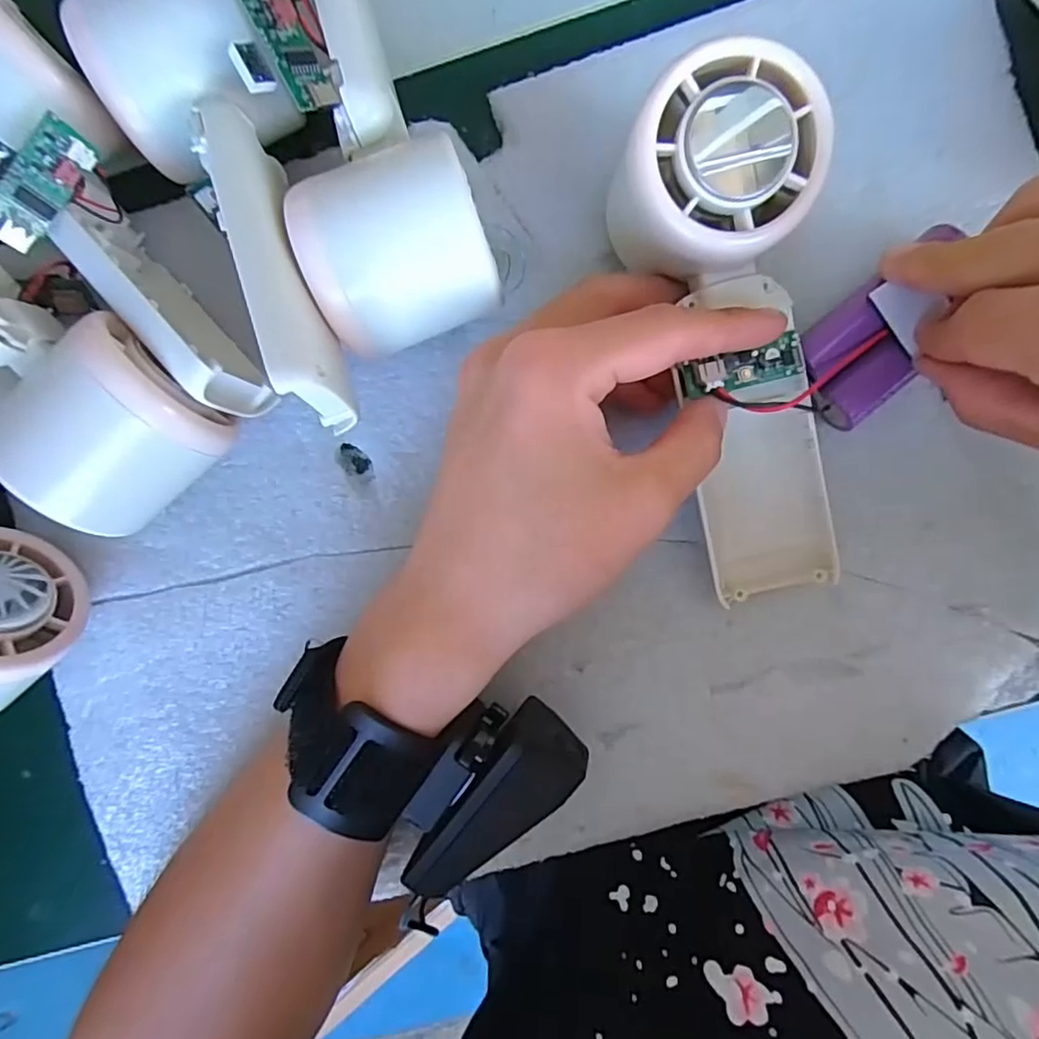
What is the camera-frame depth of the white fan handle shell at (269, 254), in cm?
17.6
